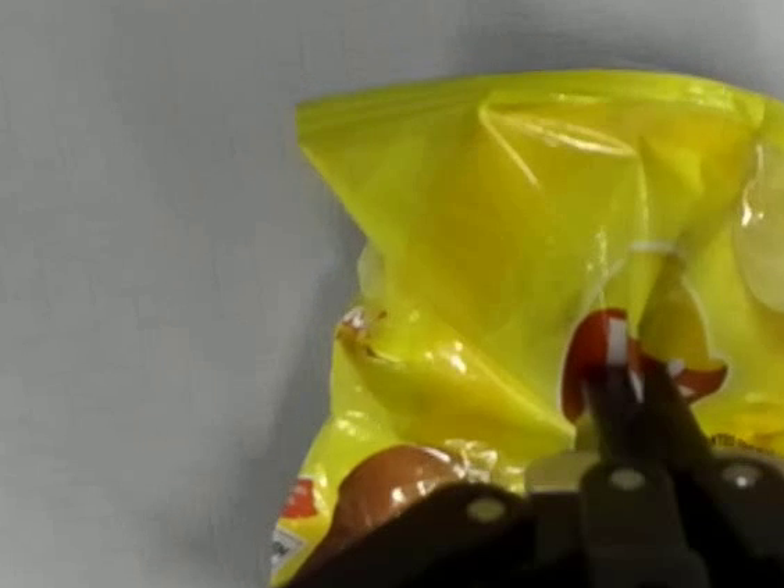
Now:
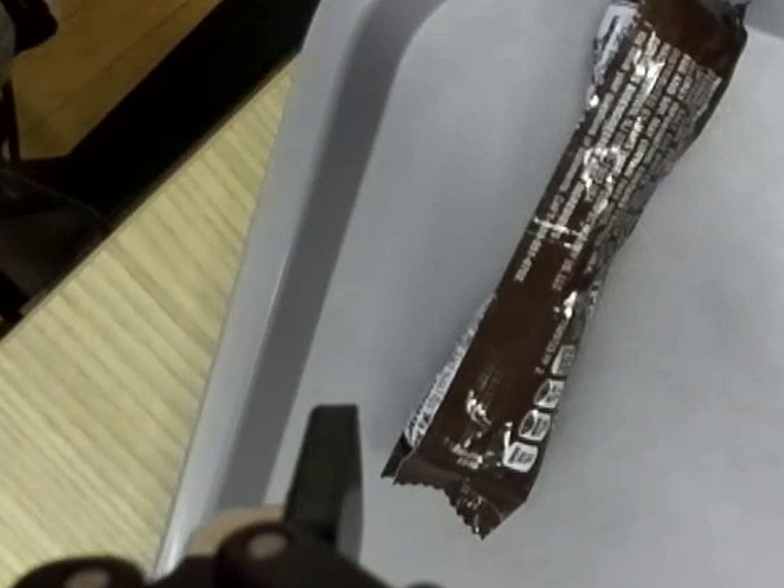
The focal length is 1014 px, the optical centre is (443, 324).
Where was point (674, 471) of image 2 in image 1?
out of view
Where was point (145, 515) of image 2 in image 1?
out of view
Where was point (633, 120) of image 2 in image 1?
out of view
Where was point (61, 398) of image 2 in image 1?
out of view
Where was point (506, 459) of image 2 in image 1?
out of view
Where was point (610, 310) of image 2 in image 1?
out of view
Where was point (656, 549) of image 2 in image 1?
out of view
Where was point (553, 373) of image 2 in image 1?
out of view
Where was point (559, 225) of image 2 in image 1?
out of view
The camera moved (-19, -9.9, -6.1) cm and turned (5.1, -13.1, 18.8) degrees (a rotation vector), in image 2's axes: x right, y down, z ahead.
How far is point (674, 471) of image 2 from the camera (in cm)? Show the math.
Same point in image 1: out of view, so can't triangulate
Depth ≈ 26.3 cm
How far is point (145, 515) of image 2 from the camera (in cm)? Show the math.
Same point in image 1: out of view, so can't triangulate
Depth ≈ 28.1 cm
